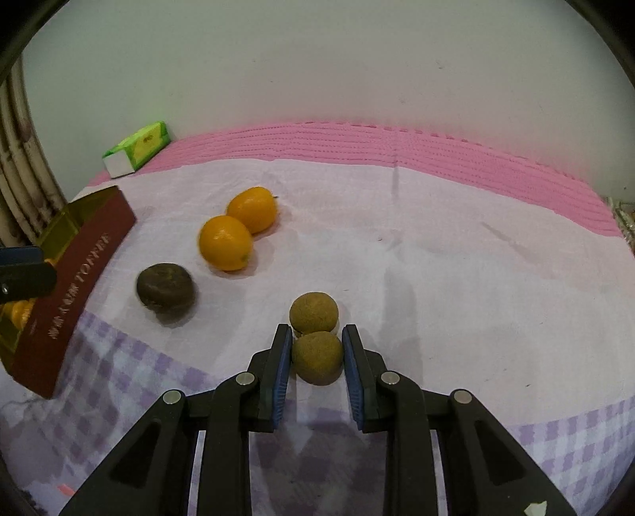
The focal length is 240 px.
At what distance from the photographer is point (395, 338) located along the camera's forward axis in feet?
0.402

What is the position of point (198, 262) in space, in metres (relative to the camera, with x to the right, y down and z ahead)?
(-0.090, -0.005, 0.171)

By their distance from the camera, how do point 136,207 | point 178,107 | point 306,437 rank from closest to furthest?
1. point 306,437
2. point 136,207
3. point 178,107

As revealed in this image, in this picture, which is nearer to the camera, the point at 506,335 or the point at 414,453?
the point at 414,453

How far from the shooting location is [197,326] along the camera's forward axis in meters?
0.136

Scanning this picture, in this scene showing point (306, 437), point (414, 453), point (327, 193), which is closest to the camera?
point (414, 453)

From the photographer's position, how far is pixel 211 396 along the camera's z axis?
7.2 cm

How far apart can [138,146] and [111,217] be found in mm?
266

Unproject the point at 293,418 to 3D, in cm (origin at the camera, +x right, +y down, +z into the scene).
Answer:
(-1.1, 7.1, 10.1)

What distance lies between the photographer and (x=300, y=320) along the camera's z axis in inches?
4.71

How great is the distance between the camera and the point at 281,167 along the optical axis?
258 millimetres

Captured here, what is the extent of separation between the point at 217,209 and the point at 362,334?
173 millimetres

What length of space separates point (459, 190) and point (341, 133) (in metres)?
0.191

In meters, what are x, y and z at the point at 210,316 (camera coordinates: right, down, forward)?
(-0.066, 0.030, 0.141)

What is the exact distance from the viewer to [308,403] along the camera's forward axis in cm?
10.5

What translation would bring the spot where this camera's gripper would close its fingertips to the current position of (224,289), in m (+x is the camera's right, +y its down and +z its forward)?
(-0.062, -0.023, 0.024)

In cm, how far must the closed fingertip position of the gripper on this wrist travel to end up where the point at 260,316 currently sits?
3.6

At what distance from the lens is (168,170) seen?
0.310 meters

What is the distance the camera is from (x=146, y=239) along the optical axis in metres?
0.198

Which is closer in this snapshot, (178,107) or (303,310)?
(303,310)

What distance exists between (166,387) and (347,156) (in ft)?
0.931

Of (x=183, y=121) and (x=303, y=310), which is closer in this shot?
(x=303, y=310)

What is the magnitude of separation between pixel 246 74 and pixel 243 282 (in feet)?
1.228

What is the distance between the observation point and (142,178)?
0.315 meters

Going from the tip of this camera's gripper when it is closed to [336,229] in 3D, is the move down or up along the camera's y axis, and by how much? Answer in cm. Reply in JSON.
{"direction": "up", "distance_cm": 6.6}

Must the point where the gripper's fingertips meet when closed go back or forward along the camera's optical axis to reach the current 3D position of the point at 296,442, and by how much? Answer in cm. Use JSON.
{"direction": "back", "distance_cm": 3.6}

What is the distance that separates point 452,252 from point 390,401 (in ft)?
0.420
